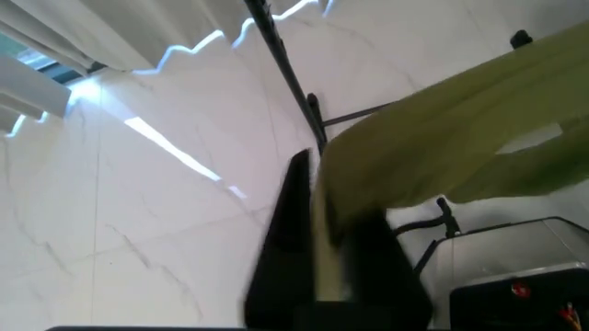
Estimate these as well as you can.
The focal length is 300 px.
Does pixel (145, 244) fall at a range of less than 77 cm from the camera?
nope
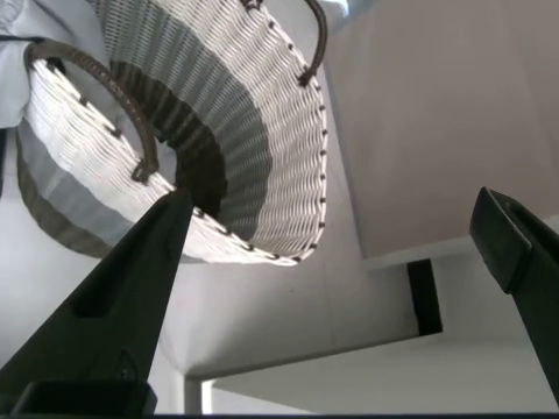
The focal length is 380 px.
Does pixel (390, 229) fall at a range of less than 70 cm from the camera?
nope
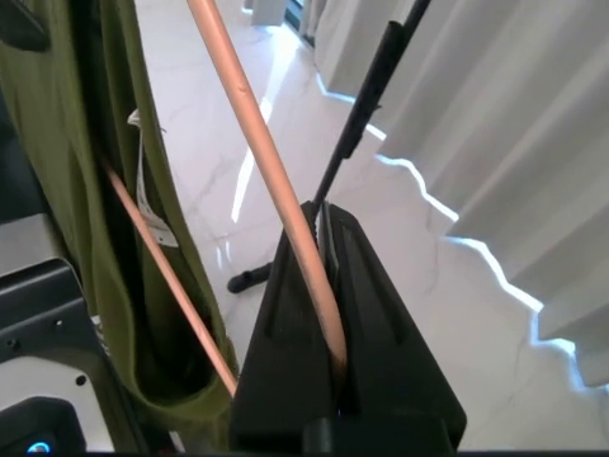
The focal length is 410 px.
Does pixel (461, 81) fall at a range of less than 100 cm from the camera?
nope
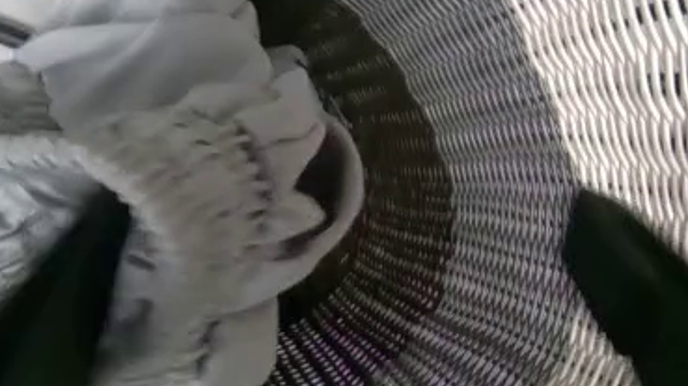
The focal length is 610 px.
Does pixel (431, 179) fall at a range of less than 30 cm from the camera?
nope
